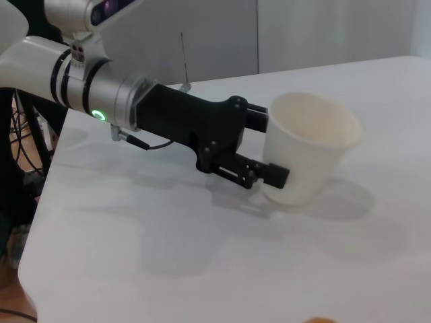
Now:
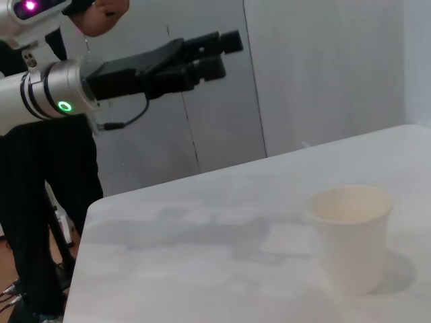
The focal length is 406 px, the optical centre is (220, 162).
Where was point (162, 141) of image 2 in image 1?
[153, 56]
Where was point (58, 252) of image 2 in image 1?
[39, 158]
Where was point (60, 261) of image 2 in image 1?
[40, 166]
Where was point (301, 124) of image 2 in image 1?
[299, 54]
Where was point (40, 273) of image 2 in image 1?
[18, 175]
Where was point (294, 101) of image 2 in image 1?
[295, 28]
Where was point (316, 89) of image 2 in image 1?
[320, 16]
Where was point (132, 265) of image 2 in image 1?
[112, 162]
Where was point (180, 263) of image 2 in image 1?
[162, 165]
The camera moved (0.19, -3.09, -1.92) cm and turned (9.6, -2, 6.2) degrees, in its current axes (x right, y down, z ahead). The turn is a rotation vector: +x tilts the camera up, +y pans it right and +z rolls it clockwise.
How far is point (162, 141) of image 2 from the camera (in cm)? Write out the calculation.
In image 1: (153, 56)
Lens distortion: small
With the camera's turn undone = (153, 56) rotated by (-9.6, 2, -6.2) degrees = (162, 133)
Disparity in y = 133 - 141 = -8 px, too small to triangulate
Estimated depth ≈ 181.6 cm
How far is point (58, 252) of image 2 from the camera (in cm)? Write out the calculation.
In image 1: (39, 158)
Lens distortion: small
With the camera's turn undone = (39, 158) rotated by (-9.6, 2, -6.2) degrees = (57, 245)
Disparity in y = 245 - 252 = -7 px, too small to triangulate
Estimated depth ≈ 174.6 cm
